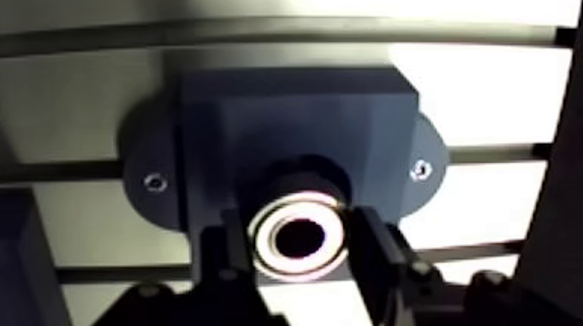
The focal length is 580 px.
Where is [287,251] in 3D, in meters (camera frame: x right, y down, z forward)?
(-0.001, 0.028, 0.180)

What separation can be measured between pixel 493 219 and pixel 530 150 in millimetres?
34

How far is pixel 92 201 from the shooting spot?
20.8 cm

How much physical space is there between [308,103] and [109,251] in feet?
0.340

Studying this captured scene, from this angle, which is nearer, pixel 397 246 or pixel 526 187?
pixel 397 246

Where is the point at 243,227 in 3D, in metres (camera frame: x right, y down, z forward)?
(-0.013, 0.018, 0.164)

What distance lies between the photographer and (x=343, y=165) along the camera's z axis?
0.616ft

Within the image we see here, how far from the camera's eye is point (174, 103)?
0.191m

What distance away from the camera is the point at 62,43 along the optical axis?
0.181 m

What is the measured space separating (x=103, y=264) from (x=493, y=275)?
6.03 inches

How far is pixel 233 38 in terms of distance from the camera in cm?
19.0

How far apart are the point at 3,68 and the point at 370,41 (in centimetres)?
12.7

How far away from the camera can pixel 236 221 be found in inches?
6.55

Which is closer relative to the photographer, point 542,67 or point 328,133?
point 328,133

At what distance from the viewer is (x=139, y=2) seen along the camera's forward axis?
175 millimetres

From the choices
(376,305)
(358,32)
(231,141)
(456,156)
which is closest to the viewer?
(376,305)

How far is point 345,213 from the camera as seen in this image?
179 millimetres
